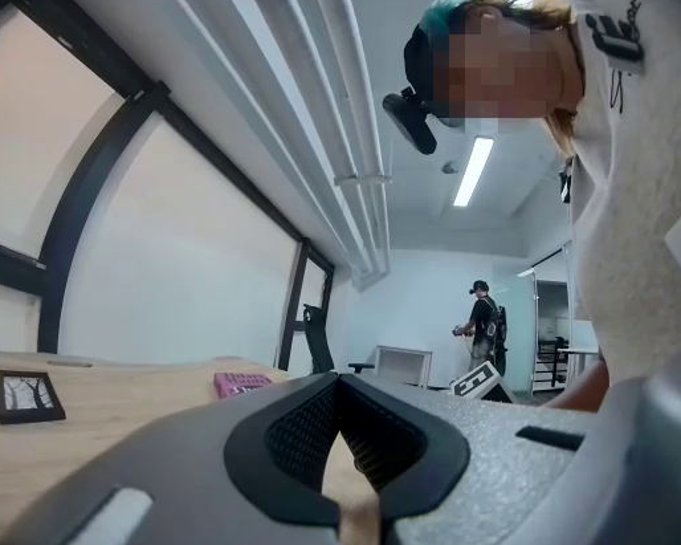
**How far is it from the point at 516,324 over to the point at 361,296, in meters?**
2.88 meters

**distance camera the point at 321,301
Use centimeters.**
271 centimeters

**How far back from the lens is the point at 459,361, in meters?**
2.93 meters

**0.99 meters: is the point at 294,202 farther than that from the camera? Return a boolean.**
true

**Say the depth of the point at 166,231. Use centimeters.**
77 centimeters

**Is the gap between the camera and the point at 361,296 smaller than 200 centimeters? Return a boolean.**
false

